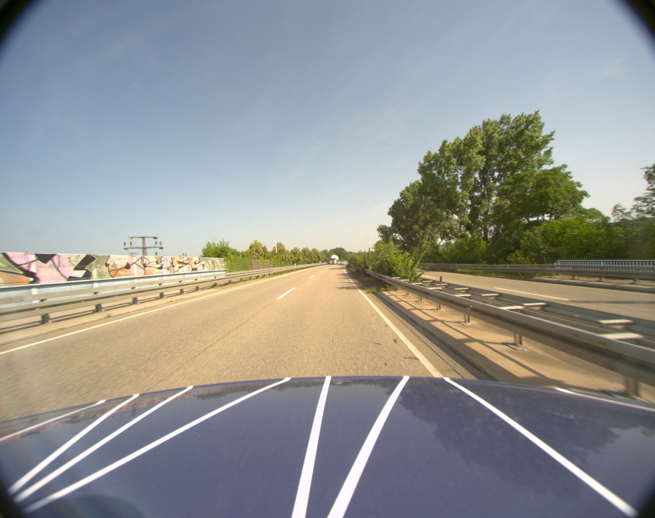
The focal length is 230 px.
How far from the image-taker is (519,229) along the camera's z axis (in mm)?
24440

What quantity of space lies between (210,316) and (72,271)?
6.68m

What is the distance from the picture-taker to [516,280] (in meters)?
16.3

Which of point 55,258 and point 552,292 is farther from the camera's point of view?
point 552,292

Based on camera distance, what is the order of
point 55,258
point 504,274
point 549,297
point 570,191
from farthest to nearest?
point 570,191 > point 504,274 > point 549,297 > point 55,258

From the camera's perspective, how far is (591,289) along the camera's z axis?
11.5m

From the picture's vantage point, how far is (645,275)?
9887 millimetres

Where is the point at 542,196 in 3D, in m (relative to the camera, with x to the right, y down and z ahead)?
(21.01, -6.36, 22.57)

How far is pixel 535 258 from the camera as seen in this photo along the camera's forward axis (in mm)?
19098

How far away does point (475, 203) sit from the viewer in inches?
1445

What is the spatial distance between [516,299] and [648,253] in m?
9.76

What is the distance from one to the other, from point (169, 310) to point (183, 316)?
1410mm

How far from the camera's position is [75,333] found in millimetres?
5729

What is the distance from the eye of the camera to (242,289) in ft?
47.4

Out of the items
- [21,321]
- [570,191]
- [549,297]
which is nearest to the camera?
[21,321]

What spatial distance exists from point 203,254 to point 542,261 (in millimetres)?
30386

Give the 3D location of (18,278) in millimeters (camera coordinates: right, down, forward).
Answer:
(-10176, 555, 7553)

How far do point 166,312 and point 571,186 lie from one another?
35.7 meters

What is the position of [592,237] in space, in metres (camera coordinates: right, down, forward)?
(18.61, -1.70, 16.22)

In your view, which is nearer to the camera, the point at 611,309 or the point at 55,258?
the point at 611,309

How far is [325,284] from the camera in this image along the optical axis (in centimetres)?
1631

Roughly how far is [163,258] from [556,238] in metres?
29.2

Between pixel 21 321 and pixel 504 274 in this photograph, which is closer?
pixel 21 321
